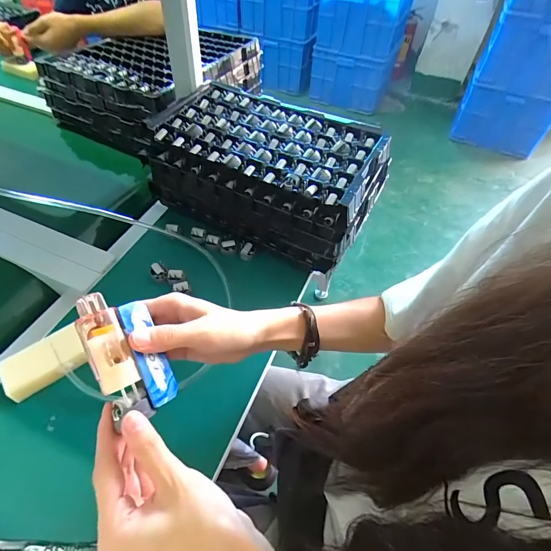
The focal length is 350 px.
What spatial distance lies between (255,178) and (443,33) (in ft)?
7.229

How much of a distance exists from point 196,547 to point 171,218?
0.541 metres

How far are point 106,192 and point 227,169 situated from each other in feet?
1.440

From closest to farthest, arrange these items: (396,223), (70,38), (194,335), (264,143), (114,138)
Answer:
(194,335) < (264,143) < (114,138) < (70,38) < (396,223)

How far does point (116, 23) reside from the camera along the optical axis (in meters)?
0.882

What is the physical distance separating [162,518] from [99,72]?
82.8 centimetres

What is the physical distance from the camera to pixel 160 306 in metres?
0.283

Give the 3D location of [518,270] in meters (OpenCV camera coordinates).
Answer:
(0.187, -0.004, 0.274)

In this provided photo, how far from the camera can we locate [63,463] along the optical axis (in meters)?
0.396

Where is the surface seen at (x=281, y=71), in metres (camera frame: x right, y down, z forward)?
(0.037, -1.253, 2.112)

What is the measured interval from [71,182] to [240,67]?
0.473 m

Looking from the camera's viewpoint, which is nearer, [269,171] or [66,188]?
[269,171]

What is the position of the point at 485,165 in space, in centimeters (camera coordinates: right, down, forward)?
(115.8, -60.6, 194.5)

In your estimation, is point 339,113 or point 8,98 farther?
point 339,113

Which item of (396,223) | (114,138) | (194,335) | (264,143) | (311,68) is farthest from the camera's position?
(311,68)

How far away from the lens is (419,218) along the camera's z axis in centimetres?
173.7

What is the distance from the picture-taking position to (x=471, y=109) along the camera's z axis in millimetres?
1961

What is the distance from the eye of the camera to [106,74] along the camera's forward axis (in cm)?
71.4

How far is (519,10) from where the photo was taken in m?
1.517

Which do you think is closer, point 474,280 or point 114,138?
point 474,280

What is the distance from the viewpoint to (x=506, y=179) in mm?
1827

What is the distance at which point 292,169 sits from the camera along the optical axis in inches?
19.94

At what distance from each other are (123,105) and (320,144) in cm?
42.4
